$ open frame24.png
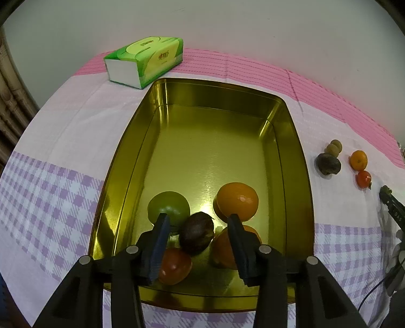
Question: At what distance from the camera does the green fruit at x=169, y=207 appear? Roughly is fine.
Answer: about 0.13 metres

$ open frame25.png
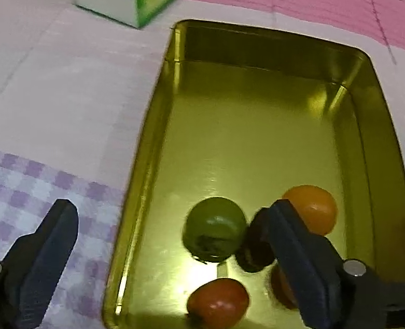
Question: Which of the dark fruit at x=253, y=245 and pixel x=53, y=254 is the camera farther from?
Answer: the dark fruit at x=253, y=245

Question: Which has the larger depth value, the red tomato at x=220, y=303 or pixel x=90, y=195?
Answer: pixel x=90, y=195

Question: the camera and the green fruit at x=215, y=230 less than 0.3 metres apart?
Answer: yes

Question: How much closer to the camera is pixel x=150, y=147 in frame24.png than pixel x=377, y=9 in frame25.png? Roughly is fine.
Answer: 0.18 metres

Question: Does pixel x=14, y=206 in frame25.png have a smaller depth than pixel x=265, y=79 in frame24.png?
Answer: yes

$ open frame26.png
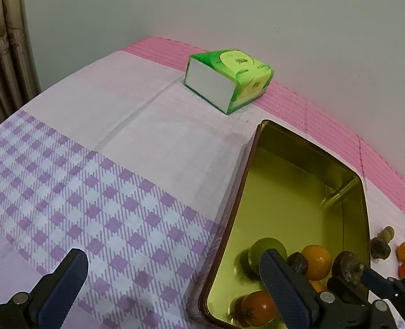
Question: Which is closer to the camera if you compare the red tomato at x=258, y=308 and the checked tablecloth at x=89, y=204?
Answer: the red tomato

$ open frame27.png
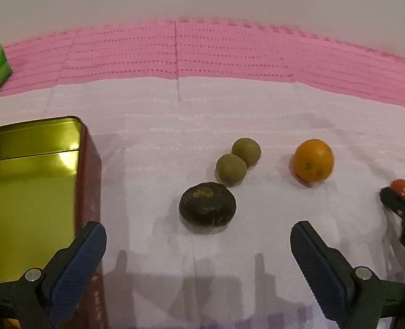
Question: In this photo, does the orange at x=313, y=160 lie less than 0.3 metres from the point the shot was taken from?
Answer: yes

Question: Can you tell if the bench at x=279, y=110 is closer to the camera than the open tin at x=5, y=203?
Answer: no

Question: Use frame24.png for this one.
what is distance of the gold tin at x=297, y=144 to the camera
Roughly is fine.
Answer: about 0.16 metres

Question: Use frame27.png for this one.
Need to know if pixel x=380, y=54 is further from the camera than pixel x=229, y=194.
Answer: yes

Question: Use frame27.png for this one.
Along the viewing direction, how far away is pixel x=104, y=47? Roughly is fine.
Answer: about 0.29 metres

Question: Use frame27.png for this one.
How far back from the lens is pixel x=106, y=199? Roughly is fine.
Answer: about 0.19 metres

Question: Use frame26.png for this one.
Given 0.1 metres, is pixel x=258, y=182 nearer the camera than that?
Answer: no

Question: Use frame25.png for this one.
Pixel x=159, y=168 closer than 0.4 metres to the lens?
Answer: yes

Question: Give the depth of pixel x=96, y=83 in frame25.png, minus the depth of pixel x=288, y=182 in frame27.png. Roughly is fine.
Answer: 0.06 metres

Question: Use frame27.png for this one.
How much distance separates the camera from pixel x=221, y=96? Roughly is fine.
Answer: about 0.25 metres

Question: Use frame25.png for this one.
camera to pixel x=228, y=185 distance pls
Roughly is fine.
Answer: about 0.23 metres

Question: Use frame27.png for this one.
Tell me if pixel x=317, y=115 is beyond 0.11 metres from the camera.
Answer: yes

